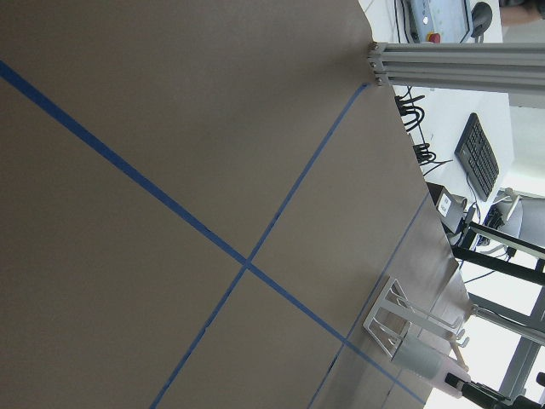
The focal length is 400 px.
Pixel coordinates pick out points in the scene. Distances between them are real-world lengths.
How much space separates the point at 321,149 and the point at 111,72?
33.4cm

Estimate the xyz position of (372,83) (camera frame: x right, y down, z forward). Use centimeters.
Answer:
(16.5, -20.5, 65.6)

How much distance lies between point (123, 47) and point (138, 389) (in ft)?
1.284

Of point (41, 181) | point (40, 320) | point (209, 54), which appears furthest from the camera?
point (209, 54)

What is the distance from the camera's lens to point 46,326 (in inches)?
15.18

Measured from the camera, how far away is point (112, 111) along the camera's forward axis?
1.234 ft

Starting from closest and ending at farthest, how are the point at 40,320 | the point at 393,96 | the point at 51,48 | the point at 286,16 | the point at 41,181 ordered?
the point at 51,48
the point at 41,181
the point at 40,320
the point at 286,16
the point at 393,96

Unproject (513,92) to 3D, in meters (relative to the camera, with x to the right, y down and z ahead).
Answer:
(0.318, -0.151, 0.522)

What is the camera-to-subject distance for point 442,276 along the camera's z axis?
3.818ft

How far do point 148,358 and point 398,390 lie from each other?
36.26 inches

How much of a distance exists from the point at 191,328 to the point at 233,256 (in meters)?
0.108

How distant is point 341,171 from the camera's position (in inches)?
26.17

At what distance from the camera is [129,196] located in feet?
1.345

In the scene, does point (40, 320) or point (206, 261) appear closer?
point (40, 320)

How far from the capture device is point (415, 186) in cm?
87.5

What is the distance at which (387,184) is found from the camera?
78.4 centimetres

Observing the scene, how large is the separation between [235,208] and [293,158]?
0.390ft

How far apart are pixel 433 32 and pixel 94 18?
79.1cm

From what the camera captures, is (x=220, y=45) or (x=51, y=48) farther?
(x=220, y=45)

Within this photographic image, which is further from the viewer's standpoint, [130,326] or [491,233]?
[491,233]

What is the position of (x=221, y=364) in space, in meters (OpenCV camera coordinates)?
(-0.075, 0.231, 0.581)

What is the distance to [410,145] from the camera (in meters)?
0.809

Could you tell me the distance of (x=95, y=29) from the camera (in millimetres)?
347
